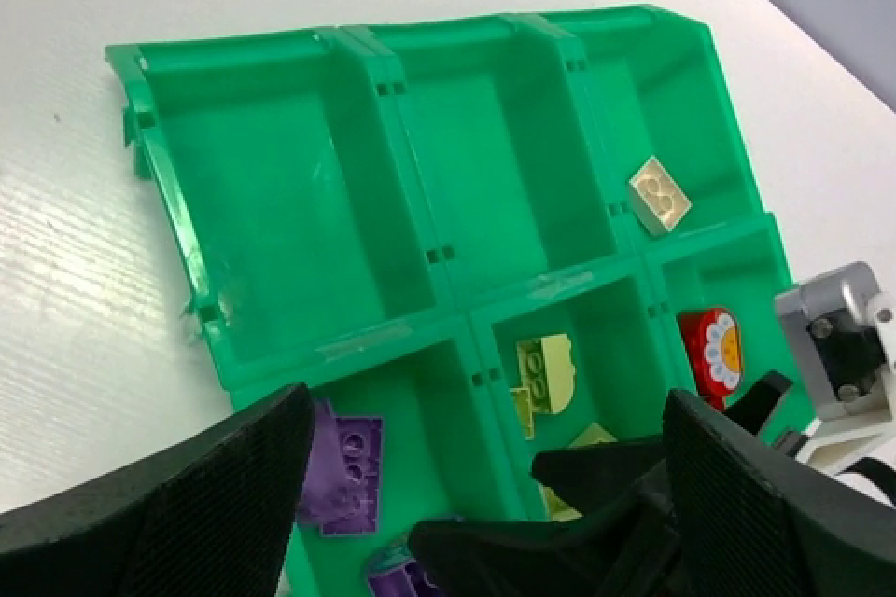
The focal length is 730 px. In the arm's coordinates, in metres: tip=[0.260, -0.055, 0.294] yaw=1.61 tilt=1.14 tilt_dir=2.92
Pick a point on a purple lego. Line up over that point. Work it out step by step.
Purple lego: pixel (407, 596)
Going straight down, the gripper lands at: (250, 431)
Gap right in the image ≈ 0.080 m
Gap up in the image ≈ -0.084 m
Image right, in the arm's axes = (cos(yaw), sin(yaw)) = (cos(1.61), sin(1.61)) = (-0.039, 0.999)
Image up, in the arm's axes = (-sin(yaw), cos(yaw)) = (-0.999, -0.039)
Move = gap right · image right + gap up · image up = 0.080 · (-0.039, 0.999) + (-0.084) · (-0.999, -0.039) = (0.081, 0.083) m
Target = tip + move = (0.260, -0.055) + (0.081, 0.083) = (0.341, 0.028) m
Length of the move = √(0.081² + 0.083²) = 0.116 m
Lined up already (within 0.02 m)? 0.116 ≥ 0.02, so no
